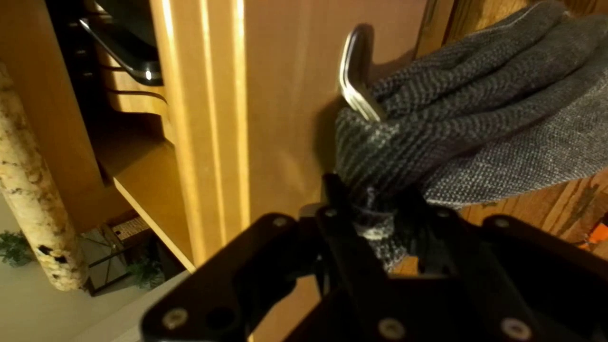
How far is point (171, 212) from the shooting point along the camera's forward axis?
1.031 feet

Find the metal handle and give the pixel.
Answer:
(357, 62)

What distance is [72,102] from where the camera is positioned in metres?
0.302

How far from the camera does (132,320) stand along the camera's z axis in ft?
4.677

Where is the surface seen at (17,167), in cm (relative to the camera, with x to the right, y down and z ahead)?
(-22.2, -0.3, 27.0)

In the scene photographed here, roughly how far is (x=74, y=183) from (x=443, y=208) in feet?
1.136

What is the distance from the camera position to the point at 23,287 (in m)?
3.054

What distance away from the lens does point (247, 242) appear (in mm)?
109

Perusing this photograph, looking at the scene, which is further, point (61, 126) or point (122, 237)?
point (122, 237)

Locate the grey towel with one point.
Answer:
(475, 124)

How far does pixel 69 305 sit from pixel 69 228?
3.531 m

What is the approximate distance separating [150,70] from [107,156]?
14.7 cm

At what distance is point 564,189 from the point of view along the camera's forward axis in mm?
852

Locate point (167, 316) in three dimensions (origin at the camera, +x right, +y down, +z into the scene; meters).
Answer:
(-0.032, 0.033, 0.080)

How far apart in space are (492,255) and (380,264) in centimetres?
3.3

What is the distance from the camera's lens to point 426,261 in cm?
12.8

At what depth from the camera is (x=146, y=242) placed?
3.367m

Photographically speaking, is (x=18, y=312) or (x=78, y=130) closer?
(x=78, y=130)

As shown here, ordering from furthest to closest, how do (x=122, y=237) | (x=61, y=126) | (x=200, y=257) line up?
(x=122, y=237)
(x=61, y=126)
(x=200, y=257)
